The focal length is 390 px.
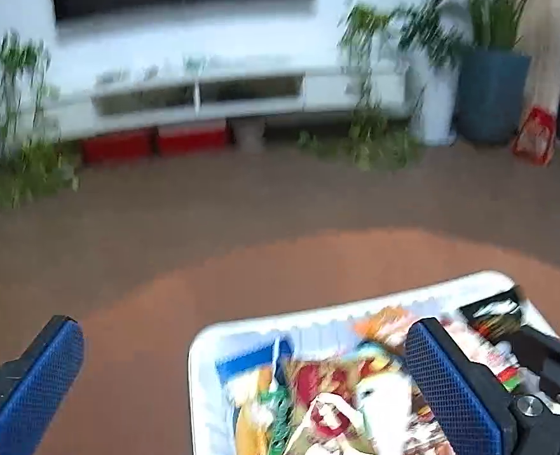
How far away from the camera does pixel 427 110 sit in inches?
66.91

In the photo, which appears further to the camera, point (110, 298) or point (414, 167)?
point (414, 167)

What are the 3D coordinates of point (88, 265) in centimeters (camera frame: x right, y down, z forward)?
(-58.7, 12.2, 110.4)

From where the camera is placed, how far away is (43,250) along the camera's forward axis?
3.802 feet

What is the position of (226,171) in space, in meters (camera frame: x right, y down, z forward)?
(-0.221, -0.234, 1.609)

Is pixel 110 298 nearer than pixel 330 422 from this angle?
No

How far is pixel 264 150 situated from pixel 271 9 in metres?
0.682

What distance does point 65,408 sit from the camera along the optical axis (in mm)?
234

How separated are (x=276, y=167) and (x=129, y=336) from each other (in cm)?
137.6

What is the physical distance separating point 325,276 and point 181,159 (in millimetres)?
1504

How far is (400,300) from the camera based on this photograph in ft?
0.943

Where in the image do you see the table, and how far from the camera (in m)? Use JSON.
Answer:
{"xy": [142, 311], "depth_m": 0.330}

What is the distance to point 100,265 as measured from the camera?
43.46 inches

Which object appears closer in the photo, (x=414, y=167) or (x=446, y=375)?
(x=446, y=375)

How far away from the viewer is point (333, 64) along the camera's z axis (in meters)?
1.567

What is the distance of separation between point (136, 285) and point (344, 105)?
115.8cm

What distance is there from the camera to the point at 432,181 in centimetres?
149.8

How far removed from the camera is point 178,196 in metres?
1.447
